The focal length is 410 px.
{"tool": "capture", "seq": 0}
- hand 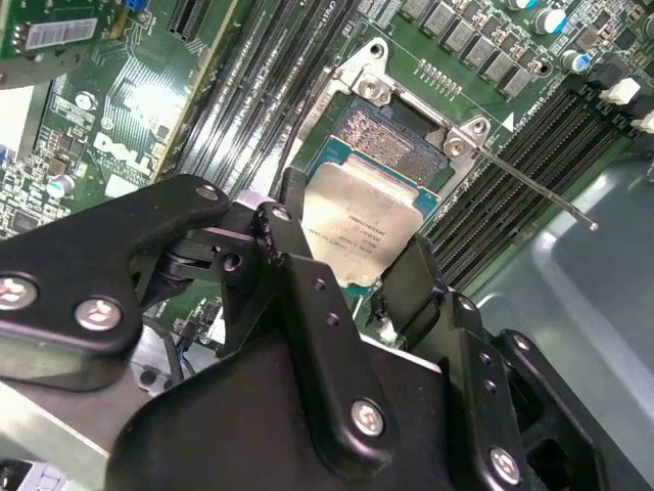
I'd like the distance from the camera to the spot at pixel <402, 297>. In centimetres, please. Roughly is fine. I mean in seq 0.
14 cm
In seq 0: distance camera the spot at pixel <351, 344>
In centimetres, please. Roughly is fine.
7 cm
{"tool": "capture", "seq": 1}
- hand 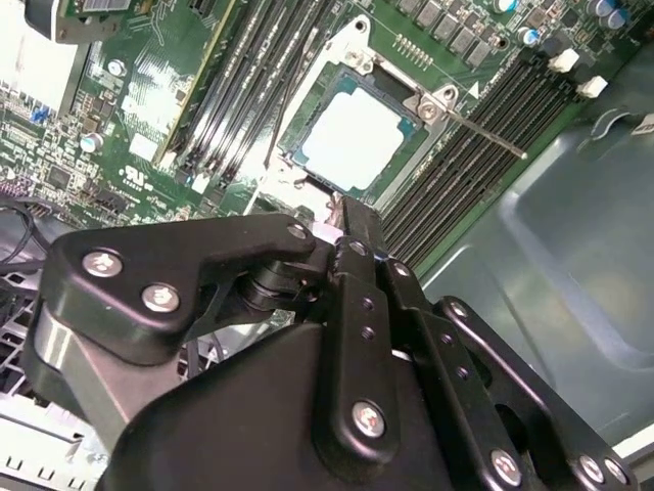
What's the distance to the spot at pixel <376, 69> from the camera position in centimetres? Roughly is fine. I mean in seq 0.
16 cm
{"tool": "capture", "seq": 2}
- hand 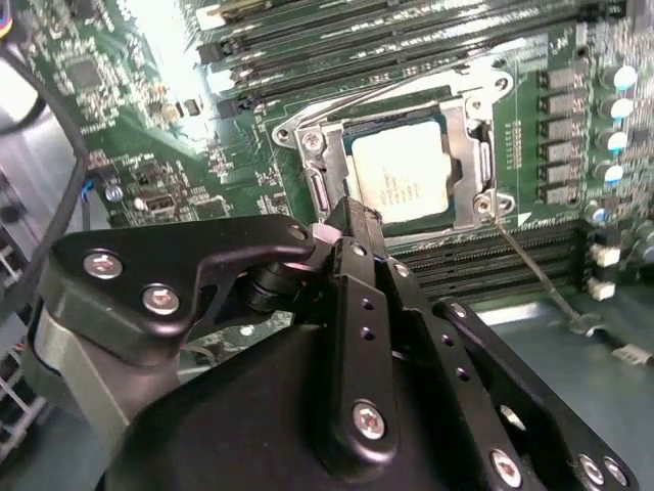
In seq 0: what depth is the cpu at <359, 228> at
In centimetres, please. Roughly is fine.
14 cm
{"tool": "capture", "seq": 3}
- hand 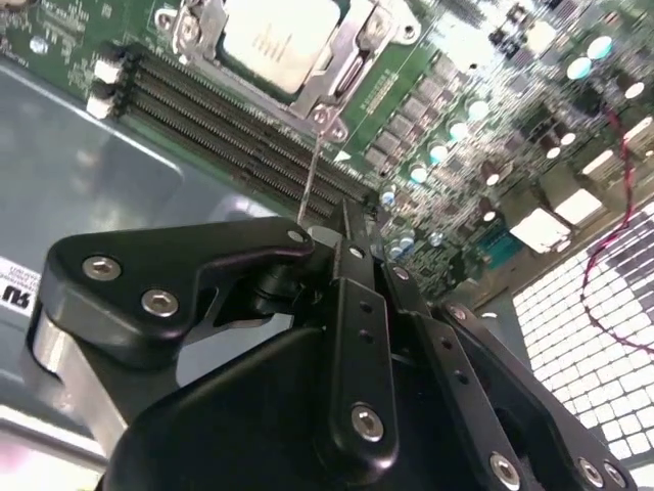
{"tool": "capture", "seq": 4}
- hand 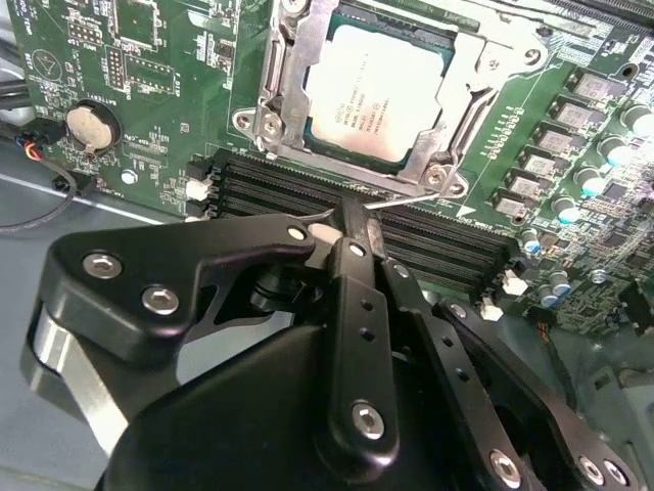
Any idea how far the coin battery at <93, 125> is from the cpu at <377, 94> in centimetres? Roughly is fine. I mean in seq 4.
12 cm
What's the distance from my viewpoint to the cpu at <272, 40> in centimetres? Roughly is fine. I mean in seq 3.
18 cm
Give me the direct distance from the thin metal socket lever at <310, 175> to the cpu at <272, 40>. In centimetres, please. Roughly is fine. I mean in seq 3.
7 cm
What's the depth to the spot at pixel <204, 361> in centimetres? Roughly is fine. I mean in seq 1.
32 cm
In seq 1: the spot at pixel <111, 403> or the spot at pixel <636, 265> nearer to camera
the spot at pixel <111, 403>
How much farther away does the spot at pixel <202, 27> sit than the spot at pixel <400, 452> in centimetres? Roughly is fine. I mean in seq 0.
9 cm
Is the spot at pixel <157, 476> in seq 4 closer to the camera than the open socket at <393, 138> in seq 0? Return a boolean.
true
